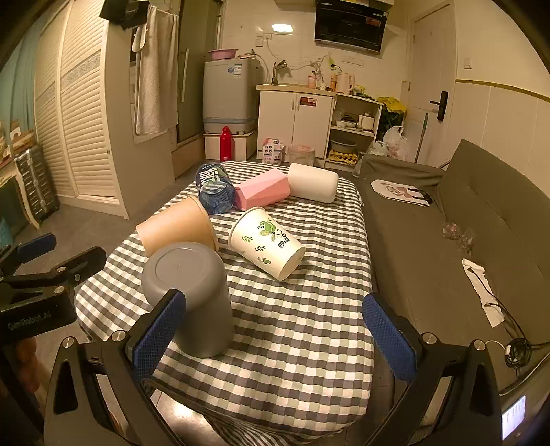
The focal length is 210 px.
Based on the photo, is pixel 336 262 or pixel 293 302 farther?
pixel 336 262

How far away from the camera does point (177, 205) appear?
0.251 meters

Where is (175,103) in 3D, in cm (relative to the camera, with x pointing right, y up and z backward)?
(-77.7, 99.4, -131.7)

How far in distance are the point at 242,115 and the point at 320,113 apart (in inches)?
29.32

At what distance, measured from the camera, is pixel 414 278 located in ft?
1.798

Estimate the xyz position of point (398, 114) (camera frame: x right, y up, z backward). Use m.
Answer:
(1.267, 1.194, -1.664)

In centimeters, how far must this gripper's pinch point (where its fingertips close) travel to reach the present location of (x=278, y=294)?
12.6

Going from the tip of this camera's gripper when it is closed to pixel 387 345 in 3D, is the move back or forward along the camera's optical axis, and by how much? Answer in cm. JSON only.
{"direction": "back", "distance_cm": 5.6}

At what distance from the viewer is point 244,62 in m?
1.481

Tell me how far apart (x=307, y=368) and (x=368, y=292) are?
0.134 m

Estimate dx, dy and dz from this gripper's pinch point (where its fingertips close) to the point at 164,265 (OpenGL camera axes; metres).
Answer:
(-0.083, 0.010, -0.012)

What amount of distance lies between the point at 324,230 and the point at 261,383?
0.266 metres

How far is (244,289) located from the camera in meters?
0.251

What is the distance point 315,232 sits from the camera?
352 mm

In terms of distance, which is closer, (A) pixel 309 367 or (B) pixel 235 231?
(A) pixel 309 367

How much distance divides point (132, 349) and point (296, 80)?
253.8cm

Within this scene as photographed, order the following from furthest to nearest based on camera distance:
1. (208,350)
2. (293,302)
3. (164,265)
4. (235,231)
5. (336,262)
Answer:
1. (336,262)
2. (235,231)
3. (293,302)
4. (208,350)
5. (164,265)

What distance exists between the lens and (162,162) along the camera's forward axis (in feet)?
4.690

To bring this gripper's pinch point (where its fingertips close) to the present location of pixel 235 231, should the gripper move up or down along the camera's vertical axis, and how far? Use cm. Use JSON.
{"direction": "up", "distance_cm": 3.5}

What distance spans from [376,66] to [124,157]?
2536 mm

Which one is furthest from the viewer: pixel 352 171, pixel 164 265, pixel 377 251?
pixel 352 171

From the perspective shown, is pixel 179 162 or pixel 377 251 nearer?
pixel 377 251

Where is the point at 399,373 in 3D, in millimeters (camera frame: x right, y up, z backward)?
(50, -57, -59)

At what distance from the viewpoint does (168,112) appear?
49.65 inches

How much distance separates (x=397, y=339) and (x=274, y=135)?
2156 mm

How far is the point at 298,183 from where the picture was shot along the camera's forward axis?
41.6 cm

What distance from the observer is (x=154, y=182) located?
1393mm
